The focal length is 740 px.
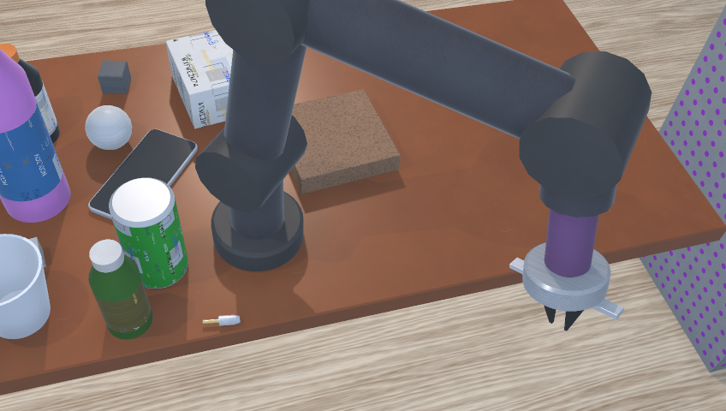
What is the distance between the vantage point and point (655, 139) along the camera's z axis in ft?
3.401

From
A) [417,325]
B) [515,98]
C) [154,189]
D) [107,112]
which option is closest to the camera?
[515,98]

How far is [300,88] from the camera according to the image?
3.468 feet

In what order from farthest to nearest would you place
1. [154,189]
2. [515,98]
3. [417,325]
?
[417,325]
[154,189]
[515,98]

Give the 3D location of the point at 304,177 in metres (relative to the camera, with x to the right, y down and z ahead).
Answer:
(-0.072, -0.034, 0.913)

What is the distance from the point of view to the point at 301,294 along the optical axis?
84.3cm

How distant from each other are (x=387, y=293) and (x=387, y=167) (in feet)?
0.603

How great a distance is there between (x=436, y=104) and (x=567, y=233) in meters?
0.452

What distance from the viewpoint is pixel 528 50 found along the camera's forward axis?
1143mm

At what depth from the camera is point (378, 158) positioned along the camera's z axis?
3.086 ft

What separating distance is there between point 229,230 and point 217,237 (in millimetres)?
15

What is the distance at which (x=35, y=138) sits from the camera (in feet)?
2.634

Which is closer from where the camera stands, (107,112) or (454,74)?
(454,74)

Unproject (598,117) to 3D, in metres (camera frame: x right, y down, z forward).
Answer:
(0.173, -0.064, 0.545)

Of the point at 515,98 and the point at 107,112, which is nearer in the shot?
the point at 515,98

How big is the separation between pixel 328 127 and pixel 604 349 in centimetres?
123.1

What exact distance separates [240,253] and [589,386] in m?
1.275

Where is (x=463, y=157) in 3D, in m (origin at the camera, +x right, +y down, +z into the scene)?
(0.135, -0.065, 0.992)

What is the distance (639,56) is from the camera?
8.689 ft

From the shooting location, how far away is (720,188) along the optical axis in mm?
1710

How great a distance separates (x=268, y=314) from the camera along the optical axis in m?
0.823

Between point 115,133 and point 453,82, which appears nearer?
point 453,82

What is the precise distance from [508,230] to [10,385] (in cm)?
58.6
